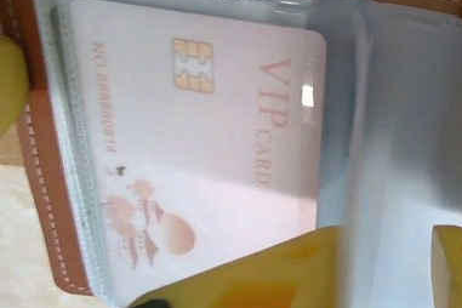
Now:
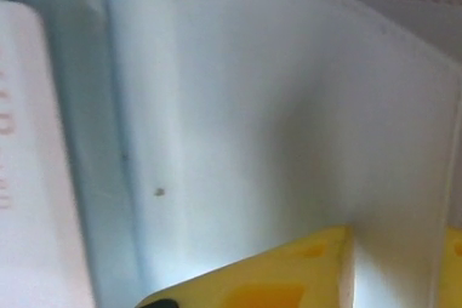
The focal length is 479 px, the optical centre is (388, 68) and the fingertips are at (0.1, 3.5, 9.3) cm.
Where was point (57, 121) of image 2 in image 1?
[318, 121]
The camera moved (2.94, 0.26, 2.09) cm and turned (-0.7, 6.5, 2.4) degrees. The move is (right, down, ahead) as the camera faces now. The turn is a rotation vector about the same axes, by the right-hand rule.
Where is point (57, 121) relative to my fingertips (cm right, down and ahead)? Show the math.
In image 1: (318, 121)
Lens distortion: small
Corrected for the turn = (318, 121) rotated by (0.7, -6.5, -2.4) degrees = (264, 120)
Shift in x = 264 - 57 = 207 px
Pixels from centre = 264 - 388 = -124 px
Depth = (focal length * move right - pixels from centre * move ahead) / shift = (479 * 2.94 - (-124) * 2.09) / 207 = (1408.26 - (-259.16)) / 207 = 1667.42 / 207 = 8.1 cm
Right of the camera = (x - centre x) * depth / focal length = (57 - 388) * 8.1 / 479 = -5.6 cm
Down from the camera = (y - centre y) * depth / focal length = (121 - 68) * 8.1 / 479 = 0.9 cm
From the fingertips = (right, down, depth) - fingertips = (-5.6, 0.9, 8.1) - (0.1, 3.5, 9.3) = (-5.7, -2.6, -1.2) cm
Between the fingers? no
